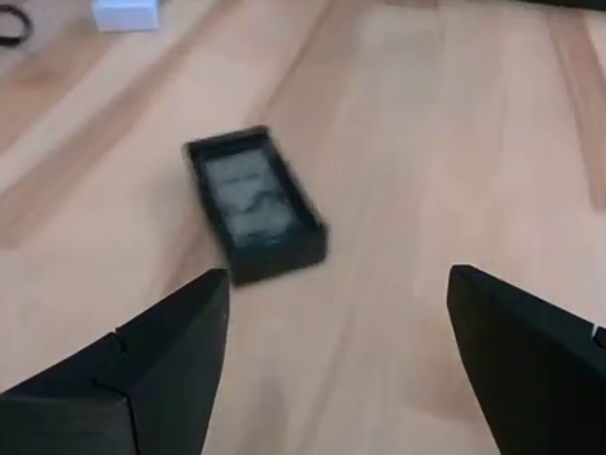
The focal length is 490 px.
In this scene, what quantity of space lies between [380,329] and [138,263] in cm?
8.3

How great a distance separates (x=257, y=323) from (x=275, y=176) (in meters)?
0.05

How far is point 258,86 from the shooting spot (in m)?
0.24

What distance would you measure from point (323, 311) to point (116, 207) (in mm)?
89

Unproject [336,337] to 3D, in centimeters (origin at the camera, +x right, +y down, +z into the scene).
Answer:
(1.0, 3.3, 15.0)

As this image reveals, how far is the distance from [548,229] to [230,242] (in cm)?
11.8

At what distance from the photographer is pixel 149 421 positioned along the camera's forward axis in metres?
0.07

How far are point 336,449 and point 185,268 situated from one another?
0.08m

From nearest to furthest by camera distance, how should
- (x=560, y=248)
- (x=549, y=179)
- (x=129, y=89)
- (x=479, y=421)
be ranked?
(x=479, y=421), (x=560, y=248), (x=549, y=179), (x=129, y=89)

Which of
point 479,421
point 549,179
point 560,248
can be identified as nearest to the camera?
point 479,421

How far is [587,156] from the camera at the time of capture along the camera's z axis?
0.21 m

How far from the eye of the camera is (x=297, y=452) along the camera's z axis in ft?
0.42

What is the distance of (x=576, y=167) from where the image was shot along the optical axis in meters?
0.21

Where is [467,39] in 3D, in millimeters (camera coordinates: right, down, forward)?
(96, -110, 282)

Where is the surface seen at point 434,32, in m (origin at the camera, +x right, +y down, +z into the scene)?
(0.078, -0.117, 0.289)

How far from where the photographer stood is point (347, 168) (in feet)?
0.67

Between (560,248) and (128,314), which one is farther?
(560,248)

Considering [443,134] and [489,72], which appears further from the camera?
[489,72]

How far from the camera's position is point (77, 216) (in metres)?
0.18

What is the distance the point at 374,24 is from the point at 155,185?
177mm

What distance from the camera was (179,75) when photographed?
0.25 metres

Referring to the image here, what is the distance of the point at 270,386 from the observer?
0.14m

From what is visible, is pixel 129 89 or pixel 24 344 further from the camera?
pixel 129 89
